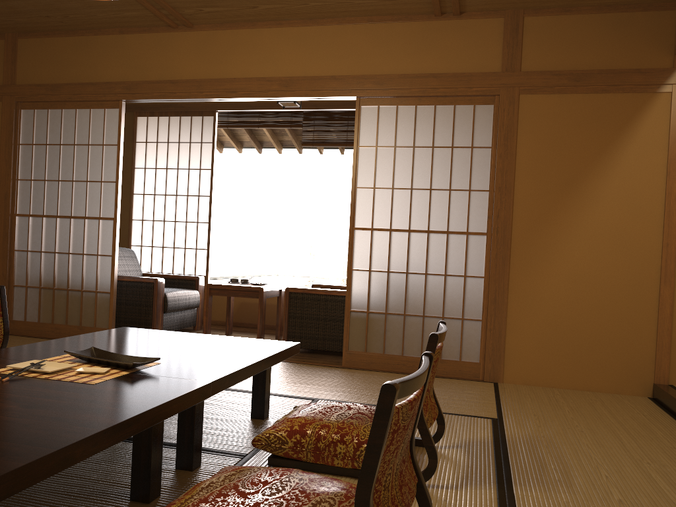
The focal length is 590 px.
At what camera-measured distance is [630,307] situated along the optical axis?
376 cm

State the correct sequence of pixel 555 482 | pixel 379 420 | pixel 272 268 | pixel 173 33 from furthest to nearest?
pixel 272 268 > pixel 173 33 > pixel 555 482 > pixel 379 420

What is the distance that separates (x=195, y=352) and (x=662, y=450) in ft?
6.96

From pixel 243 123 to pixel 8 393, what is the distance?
4939mm

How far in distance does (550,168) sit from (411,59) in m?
1.22

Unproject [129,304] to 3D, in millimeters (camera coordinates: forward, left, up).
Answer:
(5002, 1780, -332)

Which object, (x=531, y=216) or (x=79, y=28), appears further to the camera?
(x=79, y=28)

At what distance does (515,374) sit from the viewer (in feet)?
12.9

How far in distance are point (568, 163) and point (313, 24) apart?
2038 millimetres

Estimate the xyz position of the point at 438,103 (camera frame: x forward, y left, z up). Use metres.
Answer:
(4.06, -0.70, 1.12)

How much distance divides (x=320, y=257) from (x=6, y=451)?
437 inches

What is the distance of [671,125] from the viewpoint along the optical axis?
3.68 m

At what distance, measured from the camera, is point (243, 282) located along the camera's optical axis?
5.31m

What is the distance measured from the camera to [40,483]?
1928mm

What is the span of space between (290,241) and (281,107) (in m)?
6.51

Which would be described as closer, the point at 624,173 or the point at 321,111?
the point at 624,173

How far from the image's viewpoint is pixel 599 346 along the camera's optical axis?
380cm

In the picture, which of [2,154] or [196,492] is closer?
[196,492]

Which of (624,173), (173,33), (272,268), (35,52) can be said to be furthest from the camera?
(272,268)

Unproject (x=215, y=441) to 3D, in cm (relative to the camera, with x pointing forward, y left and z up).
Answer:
(243, 51, -73)

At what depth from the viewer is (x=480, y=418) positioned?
9.87 feet

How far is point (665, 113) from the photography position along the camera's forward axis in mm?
3703

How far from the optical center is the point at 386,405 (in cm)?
119
